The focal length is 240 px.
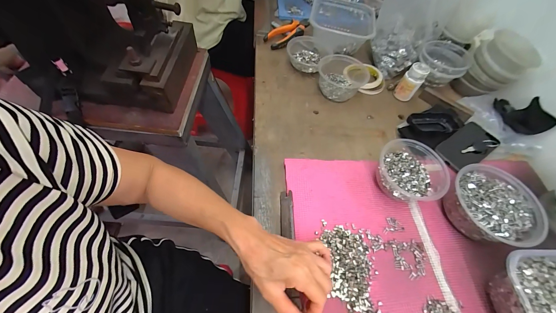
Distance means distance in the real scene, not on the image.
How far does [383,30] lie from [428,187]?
0.45 meters

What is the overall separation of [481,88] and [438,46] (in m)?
0.15

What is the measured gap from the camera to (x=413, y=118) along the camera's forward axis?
1.683 feet

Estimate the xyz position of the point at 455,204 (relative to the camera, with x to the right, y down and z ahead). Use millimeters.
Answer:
(294, 80, 391)

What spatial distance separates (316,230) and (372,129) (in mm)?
276

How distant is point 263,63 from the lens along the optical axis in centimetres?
62.1

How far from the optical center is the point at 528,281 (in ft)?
1.01

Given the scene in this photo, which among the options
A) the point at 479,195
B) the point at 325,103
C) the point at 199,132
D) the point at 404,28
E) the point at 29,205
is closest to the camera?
the point at 29,205

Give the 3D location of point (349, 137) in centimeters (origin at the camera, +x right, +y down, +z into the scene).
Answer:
(15.5, -4.1, 51.0)

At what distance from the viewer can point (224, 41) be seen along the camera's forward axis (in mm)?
1057

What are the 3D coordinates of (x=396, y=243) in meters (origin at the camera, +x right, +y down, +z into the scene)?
(0.193, 0.142, 0.385)

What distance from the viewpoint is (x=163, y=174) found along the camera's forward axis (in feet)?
1.18

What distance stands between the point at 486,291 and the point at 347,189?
0.25 m

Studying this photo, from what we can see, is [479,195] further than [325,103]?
No

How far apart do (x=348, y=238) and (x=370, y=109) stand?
0.32 metres

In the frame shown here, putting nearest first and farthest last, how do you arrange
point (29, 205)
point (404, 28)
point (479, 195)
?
point (29, 205) < point (479, 195) < point (404, 28)

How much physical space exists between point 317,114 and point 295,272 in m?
0.36

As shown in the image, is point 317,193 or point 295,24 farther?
point 295,24

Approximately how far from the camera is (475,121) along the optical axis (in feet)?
1.84

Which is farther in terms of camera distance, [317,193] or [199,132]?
[199,132]

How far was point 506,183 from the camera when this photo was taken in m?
0.40

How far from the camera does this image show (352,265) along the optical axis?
13.75 inches

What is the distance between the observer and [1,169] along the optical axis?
0.18m
